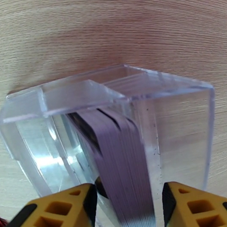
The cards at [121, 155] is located 0.03 m from the end effector's fingertips.
